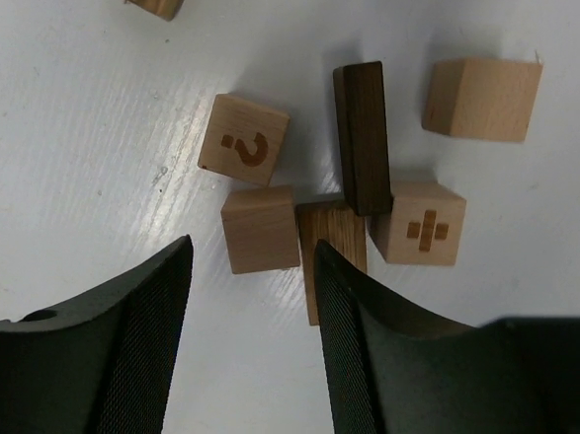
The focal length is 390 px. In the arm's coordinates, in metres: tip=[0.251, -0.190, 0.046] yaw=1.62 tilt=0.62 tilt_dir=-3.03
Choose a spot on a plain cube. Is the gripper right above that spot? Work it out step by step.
Plain cube: pixel (258, 216)
Going straight down, the gripper lands at: (253, 236)
Offset right in the image ≈ 0.001 m
Offset up in the image ≈ 0.009 m
Image right, in the arm's axes = (cos(yaw), sin(yaw)) = (cos(1.62), sin(1.62)) = (-0.049, 0.999)
Image up, in the arm's axes = (-sin(yaw), cos(yaw)) = (-0.999, -0.049)
Move = offset right * image right + offset up * image up = 0.001 * (-0.049, 0.999) + 0.009 * (-0.999, -0.049) = (-0.009, 0.001) m
New position = tip + move = (0.251, -0.190) + (-0.009, 0.001) = (0.242, -0.189) m
Length of the move = sqrt((-0.009)^2 + 0.001^2) = 0.009 m
Lined up (within 0.02 m)? 0.009 < 0.02, so yes
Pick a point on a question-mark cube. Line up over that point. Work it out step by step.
Question-mark cube: pixel (246, 130)
Going straight down, the gripper lands at: (253, 236)
Offset right in the image ≈ -0.003 m
Offset up in the image ≈ 0.043 m
Image right, in the arm's axes = (cos(yaw), sin(yaw)) = (cos(1.62), sin(1.62)) = (-0.049, 0.999)
Image up, in the arm's axes = (-sin(yaw), cos(yaw)) = (-0.999, -0.049)
Move = offset right * image right + offset up * image up = -0.003 * (-0.049, 0.999) + 0.043 * (-0.999, -0.049) = (-0.043, -0.005) m
New position = tip + move = (0.251, -0.190) + (-0.043, -0.005) = (0.208, -0.195) m
Length of the move = sqrt((-0.043)^2 + (-0.005)^2) = 0.043 m
Lined up before moving (within 0.02 m)? 0.043 >= 0.02, so no
